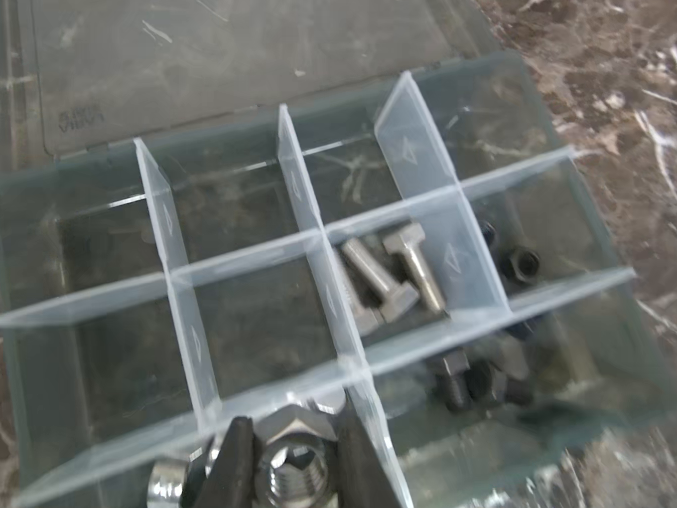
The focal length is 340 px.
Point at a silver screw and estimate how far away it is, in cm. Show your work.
Position in the image: (402, 241)
Endpoints: (399, 229), (443, 310)
Span in the image = sqrt((443 - 399)^2 + (310 - 229)^2) = 92 px
Actual span ≈ 5.2 cm
Depth = focal length * actual span / span in the image = 340 * 5.2 / 92 = 19.2 cm
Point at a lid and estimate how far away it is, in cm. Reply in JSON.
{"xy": [143, 40], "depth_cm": 23.6}
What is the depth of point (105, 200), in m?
0.203
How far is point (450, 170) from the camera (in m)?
0.169
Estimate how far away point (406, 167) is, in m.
0.208
